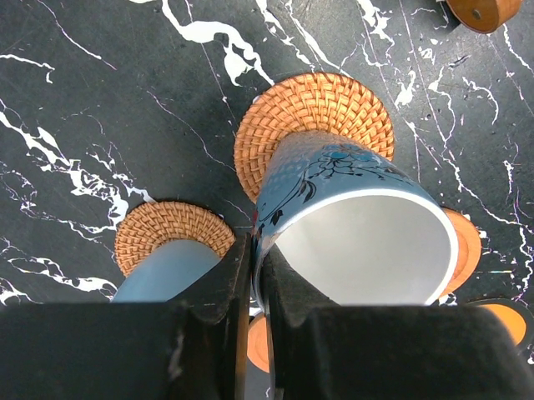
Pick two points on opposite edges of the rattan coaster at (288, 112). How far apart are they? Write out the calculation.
Actual span ≈ 9.9 cm
Opposite edges: (235, 151), (383, 105)
Span in pixels = sqrt((383 - 235)^2 + (151 - 105)^2) = 155 px
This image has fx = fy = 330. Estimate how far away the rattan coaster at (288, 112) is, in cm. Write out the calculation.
Distance from the camera = focal length * actual span / span in pixels = 330 * 9.9 / 155 = 21.1 cm
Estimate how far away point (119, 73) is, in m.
0.204
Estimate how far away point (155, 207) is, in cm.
24.0
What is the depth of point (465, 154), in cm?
22.5
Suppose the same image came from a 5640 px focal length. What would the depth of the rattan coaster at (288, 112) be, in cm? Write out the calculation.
Distance from the camera = focal length * actual span / span in pixels = 5640 * 9.9 / 155 = 360.2 cm
